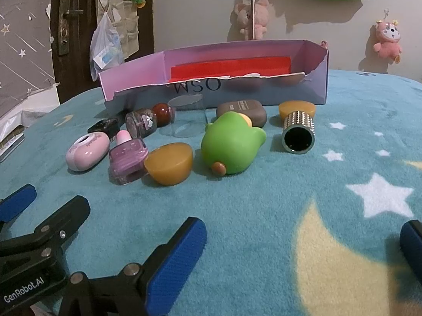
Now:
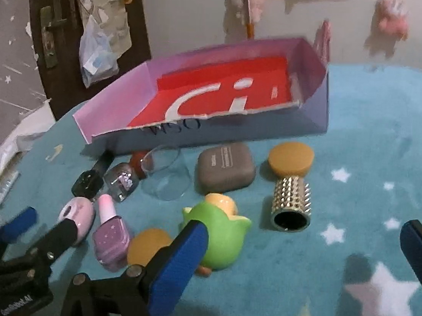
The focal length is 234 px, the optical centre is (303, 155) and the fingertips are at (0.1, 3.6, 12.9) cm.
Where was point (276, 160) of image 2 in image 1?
[284, 107]
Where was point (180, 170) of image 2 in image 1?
[197, 120]
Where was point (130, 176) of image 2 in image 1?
[151, 118]
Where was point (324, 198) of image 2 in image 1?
[325, 136]
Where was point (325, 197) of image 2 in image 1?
[325, 135]
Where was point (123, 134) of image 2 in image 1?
[144, 93]
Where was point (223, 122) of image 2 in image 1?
[238, 90]
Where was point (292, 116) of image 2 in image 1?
[297, 86]
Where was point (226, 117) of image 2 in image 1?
[243, 81]
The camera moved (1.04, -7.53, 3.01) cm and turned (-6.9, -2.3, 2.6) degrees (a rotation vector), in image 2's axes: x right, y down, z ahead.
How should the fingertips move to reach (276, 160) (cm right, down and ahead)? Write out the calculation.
Match in image 1: (284, 107)
Lens distortion: small
With the camera's turn undone = (284, 107) rotated by (6.9, 2.3, -2.6) degrees = (290, 78)
Shift in y = 78 - 160 = -82 px
Pixels from centre = 78 - 155 = -77 px
Depth = (focal length · move down - pixels from centre · move ahead) / shift = (234 · (-7.53) - (-77) · 3.01) / (-82) = (-1762.02 - (-231.77)) / (-82) = -1530.25 / (-82) = 18.7 cm
Right of the camera = (x - centre x) · depth / focal length = (276 - 303) · 18.7 / 234 = -2.2 cm
Down from the camera = (y - centre y) · depth / focal length = (160 - 155) · 18.7 / 234 = 0.4 cm
Offset = (right, down, depth) - fingertips = (-2.2, 0.4, 18.7) - (0.1, 3.6, 12.9) = (-2.3, -3.2, 5.8) cm
Between the fingers? no
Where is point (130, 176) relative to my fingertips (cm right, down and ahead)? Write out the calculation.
Match in image 1: (151, 118)
Lens distortion: too large to triangulate
Estimated depth ≈ 17.4 cm
Right of the camera ≈ -16.2 cm
Down from the camera ≈ 2.0 cm
Offset = (right, down, depth) - fingertips = (-16.2, 2.0, 17.4) - (0.1, 3.6, 12.9) = (-16.3, -1.6, 4.5) cm
Between the fingers? no
